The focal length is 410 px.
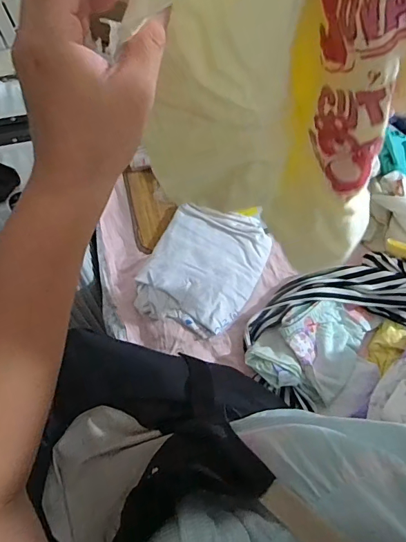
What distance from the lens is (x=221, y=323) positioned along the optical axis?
2.399 ft

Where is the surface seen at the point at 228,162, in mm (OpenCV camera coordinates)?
(23, -100, 373)

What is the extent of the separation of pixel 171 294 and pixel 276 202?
1.059 feet

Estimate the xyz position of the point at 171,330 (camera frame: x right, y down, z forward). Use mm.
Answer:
(-57, 108, 730)

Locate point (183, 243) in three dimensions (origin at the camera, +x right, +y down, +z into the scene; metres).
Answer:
(-0.038, -0.052, 0.776)

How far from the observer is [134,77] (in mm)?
218

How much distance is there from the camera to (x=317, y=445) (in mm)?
293

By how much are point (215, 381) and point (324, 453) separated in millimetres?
308

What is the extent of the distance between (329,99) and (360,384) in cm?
52.6

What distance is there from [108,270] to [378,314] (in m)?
0.52

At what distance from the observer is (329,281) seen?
0.73 m

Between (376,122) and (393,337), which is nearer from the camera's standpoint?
(376,122)

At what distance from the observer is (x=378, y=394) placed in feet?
2.03

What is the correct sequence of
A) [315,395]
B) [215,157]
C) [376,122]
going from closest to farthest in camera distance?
[376,122]
[215,157]
[315,395]

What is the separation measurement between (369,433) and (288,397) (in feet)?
1.36

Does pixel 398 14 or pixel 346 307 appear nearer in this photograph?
pixel 398 14

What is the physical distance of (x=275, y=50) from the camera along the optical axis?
0.26m

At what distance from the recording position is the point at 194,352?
716 mm

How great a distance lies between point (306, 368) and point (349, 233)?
293 mm

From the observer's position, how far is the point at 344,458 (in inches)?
10.66

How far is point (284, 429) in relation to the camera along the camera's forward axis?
333mm

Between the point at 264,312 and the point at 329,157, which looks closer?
the point at 329,157

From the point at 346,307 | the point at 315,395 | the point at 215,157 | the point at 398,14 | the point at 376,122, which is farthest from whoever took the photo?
the point at 346,307
